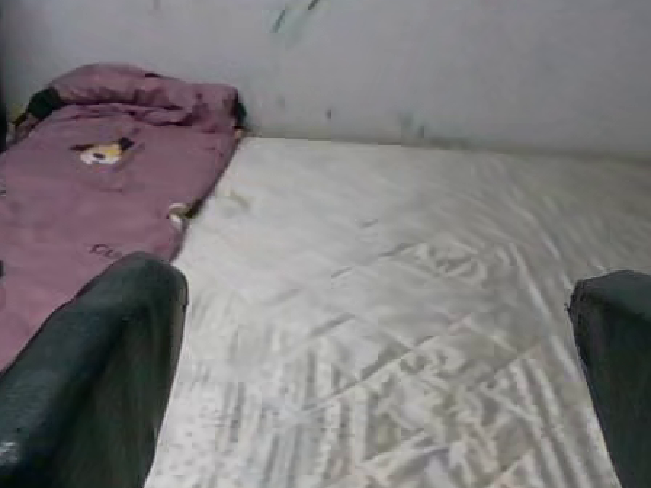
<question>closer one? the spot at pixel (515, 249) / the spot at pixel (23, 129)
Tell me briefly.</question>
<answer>Looks like the spot at pixel (515, 249).</answer>
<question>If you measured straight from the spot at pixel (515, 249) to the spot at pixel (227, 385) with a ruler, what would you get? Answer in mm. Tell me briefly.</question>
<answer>I get 564 mm.</answer>
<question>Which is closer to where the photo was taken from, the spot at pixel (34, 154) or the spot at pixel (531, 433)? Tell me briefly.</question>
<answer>The spot at pixel (531, 433) is closer to the camera.</answer>
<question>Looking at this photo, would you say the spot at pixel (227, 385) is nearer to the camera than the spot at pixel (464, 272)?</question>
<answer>yes</answer>
